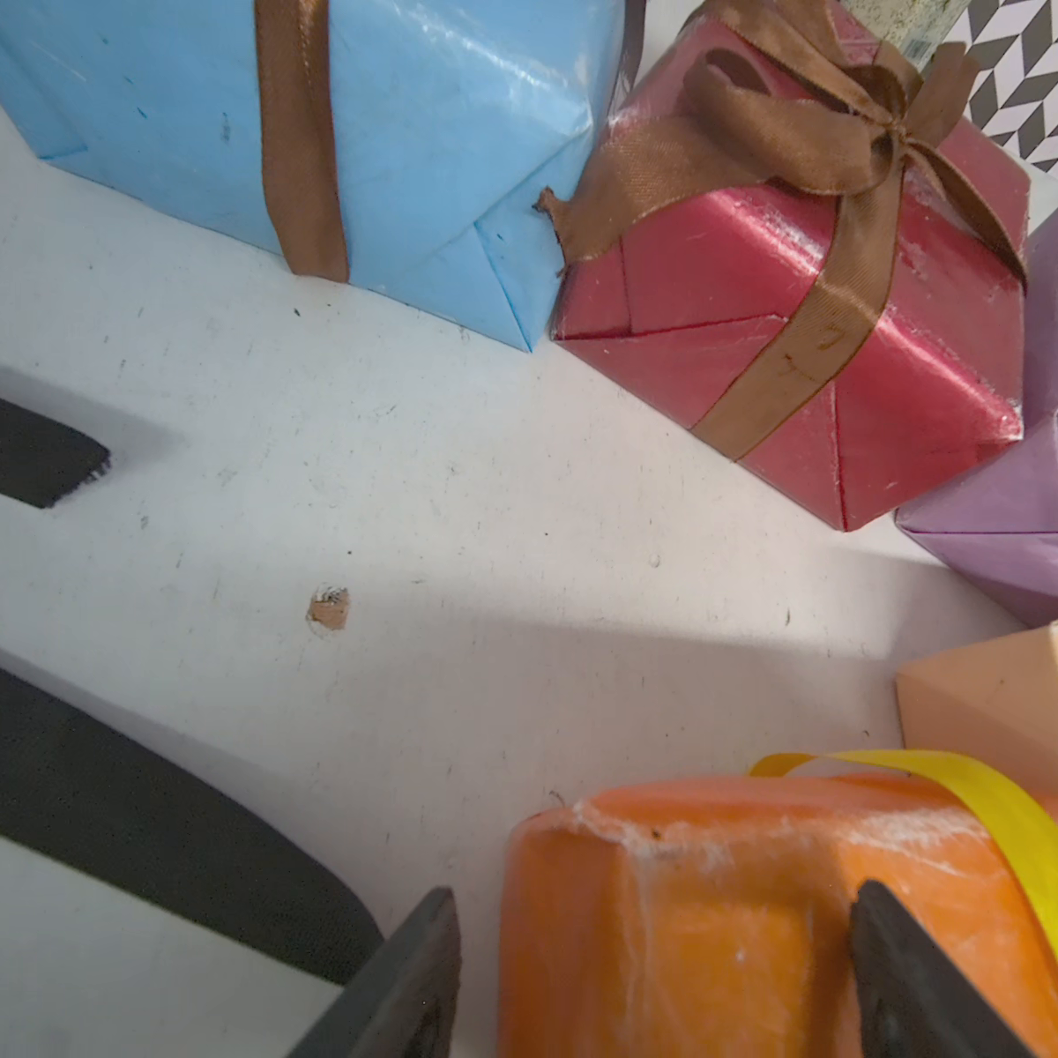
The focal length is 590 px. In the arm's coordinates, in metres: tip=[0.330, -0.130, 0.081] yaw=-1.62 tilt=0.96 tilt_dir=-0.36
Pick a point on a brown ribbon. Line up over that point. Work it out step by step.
Brown ribbon: at (294, 41)
Where the gripper would land: (610, 888)
Offset right in the picture: about -0.074 m
Offset up in the picture: about 0.150 m
Picture right, in the arm's axes = (cos(yaw), sin(yaw)) = (cos(-1.62), sin(-1.62)) = (-0.049, -0.999)
Picture up, in the arm's axes = (-sin(yaw), cos(yaw)) = (0.999, -0.049)
Move = offset right * picture right + offset up * picture up = -0.074 * (-0.049, -0.999) + 0.150 * (0.999, -0.049) = (0.153, 0.067) m
New position = tip + move = (0.330, -0.130) + (0.153, 0.067) = (0.483, -0.063) m
Distance to move = sqrt(0.153^2 + 0.067^2) = 0.167 m
Already lined up (within 0.02 m)? 0.167 >= 0.02, so no
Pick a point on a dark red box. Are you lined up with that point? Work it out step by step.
Dark red box: at (675, 306)
Where the gripper would land: (610, 888)
Offset right in the picture: about 0.027 m
Offset up in the picture: about 0.141 m
Picture right, in the arm's axes = (cos(yaw), sin(yaw)) = (cos(-1.62), sin(-1.62)) = (-0.049, -0.999)
Picture up, in the arm's axes = (-sin(yaw), cos(yaw)) = (0.999, -0.049)
Move = offset right * picture right + offset up * picture up = 0.027 * (-0.049, -0.999) + 0.141 * (0.999, -0.049) = (0.140, -0.034) m
New position = tip + move = (0.330, -0.130) + (0.140, -0.034) = (0.470, -0.164) m
Distance to move = sqrt(0.140^2 + (-0.034)^2) = 0.144 m
Lined up (within 0.02 m)? 0.144 >= 0.02, so no
